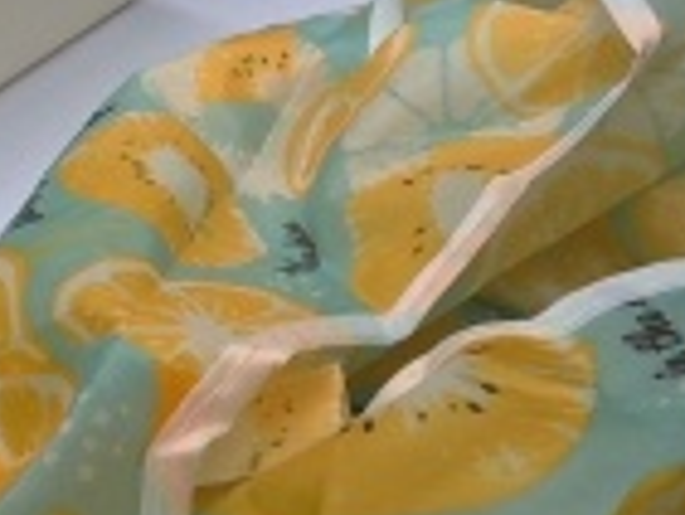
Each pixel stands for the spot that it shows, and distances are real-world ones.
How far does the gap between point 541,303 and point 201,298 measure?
0.247 ft

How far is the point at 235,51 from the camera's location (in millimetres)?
233

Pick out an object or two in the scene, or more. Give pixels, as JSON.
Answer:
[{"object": "bag", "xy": [493, 327]}]

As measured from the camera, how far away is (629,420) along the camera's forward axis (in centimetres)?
10.1

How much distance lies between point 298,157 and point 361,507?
12.9 cm

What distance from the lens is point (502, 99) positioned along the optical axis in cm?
19.6

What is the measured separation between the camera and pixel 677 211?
0.205m

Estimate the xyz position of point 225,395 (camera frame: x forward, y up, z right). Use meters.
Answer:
(0.143, -0.018, -0.016)

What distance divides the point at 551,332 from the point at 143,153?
0.096 m

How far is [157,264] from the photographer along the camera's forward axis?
0.547ft

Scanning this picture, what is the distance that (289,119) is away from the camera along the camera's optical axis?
0.226 m

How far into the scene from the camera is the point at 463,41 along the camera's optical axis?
201 mm

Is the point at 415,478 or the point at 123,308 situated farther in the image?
the point at 123,308

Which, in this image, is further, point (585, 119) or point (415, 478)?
point (585, 119)

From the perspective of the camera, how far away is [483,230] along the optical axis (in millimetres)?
174

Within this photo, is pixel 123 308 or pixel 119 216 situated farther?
pixel 119 216

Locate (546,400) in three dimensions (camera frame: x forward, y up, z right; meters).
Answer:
(0.107, -0.014, 0.020)

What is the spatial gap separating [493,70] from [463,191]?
0.095 ft
